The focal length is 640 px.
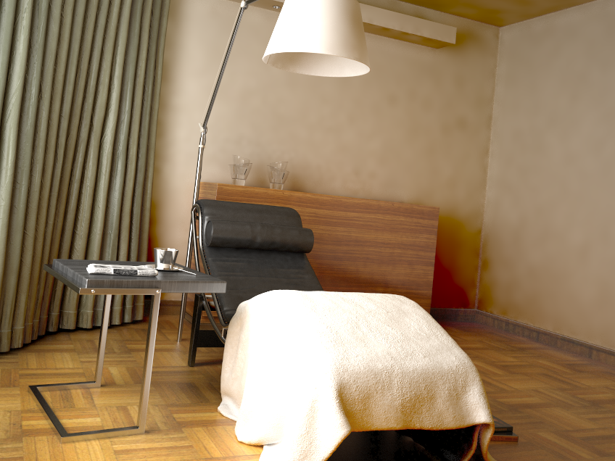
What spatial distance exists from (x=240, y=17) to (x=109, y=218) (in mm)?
1372

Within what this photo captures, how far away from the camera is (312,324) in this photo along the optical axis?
2.16 m

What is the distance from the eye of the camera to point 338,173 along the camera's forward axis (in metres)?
4.76

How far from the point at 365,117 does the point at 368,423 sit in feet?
10.4

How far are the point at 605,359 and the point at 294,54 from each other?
295cm

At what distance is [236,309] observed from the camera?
2905 millimetres

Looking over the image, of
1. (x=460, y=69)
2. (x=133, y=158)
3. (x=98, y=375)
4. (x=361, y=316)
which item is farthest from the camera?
(x=460, y=69)

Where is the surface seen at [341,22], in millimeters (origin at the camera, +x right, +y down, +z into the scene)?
(132, -807, 2427)

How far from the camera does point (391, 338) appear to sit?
2205 mm

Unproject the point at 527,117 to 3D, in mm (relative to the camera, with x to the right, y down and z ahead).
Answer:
(1730, -884, 4974)

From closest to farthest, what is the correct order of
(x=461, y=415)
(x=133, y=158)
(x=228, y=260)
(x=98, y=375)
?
(x=461, y=415) → (x=98, y=375) → (x=228, y=260) → (x=133, y=158)

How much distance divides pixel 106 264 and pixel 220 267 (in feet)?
2.62

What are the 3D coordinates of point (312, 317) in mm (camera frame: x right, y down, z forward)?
(18, 289, 2204)

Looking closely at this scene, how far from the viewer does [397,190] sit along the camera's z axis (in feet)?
16.4

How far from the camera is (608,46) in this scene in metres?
4.32

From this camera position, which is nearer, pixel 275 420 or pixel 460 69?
pixel 275 420

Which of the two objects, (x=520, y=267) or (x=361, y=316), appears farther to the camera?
(x=520, y=267)

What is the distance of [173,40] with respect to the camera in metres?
4.15

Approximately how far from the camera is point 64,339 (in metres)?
3.41

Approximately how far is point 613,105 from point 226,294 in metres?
2.98

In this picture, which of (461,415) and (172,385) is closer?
(461,415)

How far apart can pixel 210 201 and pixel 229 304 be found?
687mm

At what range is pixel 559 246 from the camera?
15.2ft
